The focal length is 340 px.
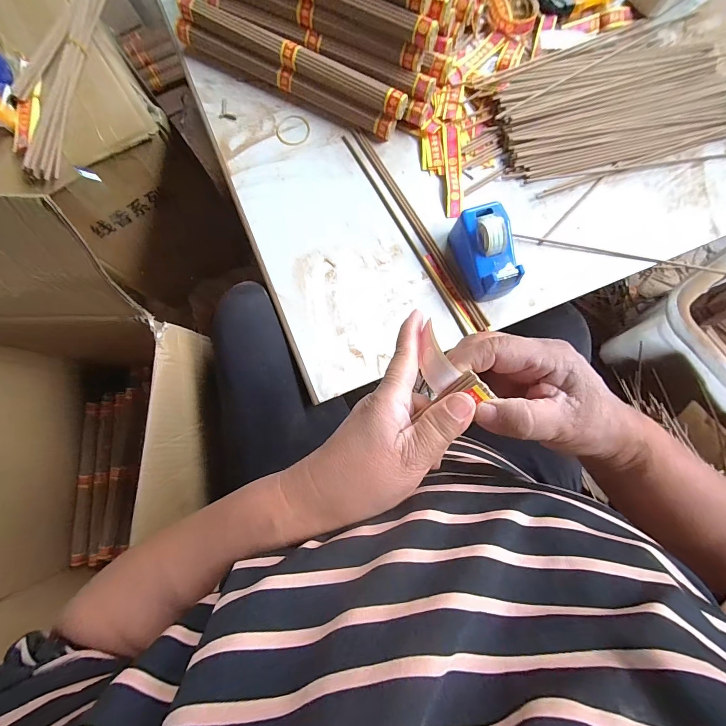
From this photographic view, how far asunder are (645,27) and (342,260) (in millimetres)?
560

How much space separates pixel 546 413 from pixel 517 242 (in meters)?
0.325

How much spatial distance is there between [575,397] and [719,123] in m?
0.564

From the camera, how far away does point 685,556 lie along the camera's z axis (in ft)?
0.701

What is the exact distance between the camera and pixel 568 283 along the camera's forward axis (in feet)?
1.351

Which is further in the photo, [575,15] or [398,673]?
[575,15]

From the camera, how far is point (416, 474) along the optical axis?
0.182 metres

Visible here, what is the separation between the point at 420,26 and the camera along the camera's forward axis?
15.04 inches

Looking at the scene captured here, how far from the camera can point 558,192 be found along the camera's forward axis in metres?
0.439

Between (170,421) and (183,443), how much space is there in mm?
35

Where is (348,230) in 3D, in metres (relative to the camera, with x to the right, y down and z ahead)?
(-0.019, -0.169, 0.430)

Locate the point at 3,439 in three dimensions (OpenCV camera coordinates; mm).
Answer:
(-609, 129, 572)

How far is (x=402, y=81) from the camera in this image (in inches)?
16.58

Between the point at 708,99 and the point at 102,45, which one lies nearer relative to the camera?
the point at 708,99

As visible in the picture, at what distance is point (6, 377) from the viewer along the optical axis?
0.564 m

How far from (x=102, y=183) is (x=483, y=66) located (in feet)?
1.904

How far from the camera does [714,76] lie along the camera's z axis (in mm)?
463

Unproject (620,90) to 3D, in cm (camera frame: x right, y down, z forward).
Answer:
(34.5, -36.5, 45.2)

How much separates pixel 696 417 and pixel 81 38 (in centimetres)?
115.7

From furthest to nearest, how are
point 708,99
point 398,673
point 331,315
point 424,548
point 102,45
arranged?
point 102,45
point 708,99
point 331,315
point 424,548
point 398,673

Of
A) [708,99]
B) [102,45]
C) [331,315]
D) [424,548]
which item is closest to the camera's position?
[424,548]

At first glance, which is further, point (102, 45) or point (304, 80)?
point (102, 45)

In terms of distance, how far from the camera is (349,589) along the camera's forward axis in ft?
0.502
